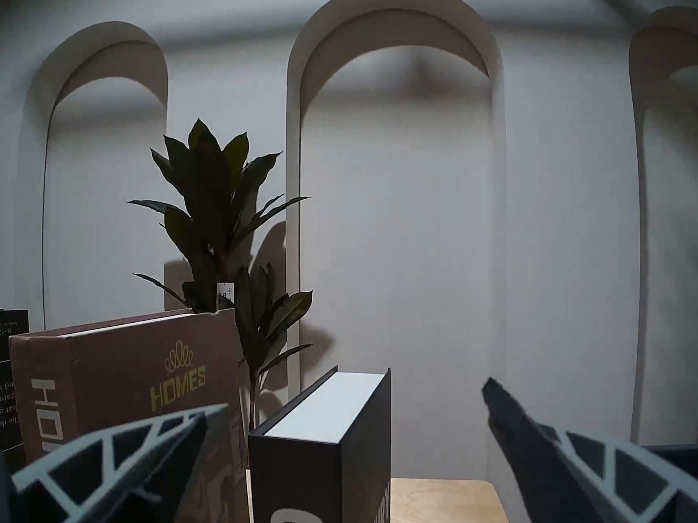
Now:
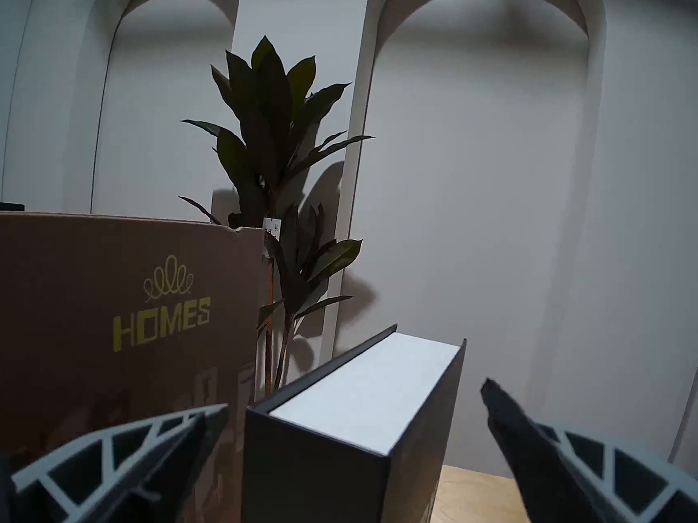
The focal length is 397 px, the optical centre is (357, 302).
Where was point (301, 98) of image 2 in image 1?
[239, 169]
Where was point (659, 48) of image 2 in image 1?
[553, 79]
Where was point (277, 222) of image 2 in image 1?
[230, 285]
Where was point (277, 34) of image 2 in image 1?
[209, 113]
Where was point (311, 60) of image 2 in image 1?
[244, 136]
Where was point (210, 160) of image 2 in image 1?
[158, 235]
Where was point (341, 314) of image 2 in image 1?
[303, 362]
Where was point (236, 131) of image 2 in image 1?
[181, 206]
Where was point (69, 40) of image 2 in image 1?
[7, 131]
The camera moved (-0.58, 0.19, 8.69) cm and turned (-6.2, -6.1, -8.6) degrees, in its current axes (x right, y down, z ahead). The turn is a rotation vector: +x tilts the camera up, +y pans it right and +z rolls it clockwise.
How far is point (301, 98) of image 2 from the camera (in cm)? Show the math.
Same point in image 1: (239, 169)
Lens distortion: too large to triangulate
Depth by eye ≈ 109.6 cm
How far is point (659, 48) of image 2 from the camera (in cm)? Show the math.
Same point in image 1: (553, 79)
Lens distortion: too large to triangulate
Depth by eye ≈ 106.9 cm
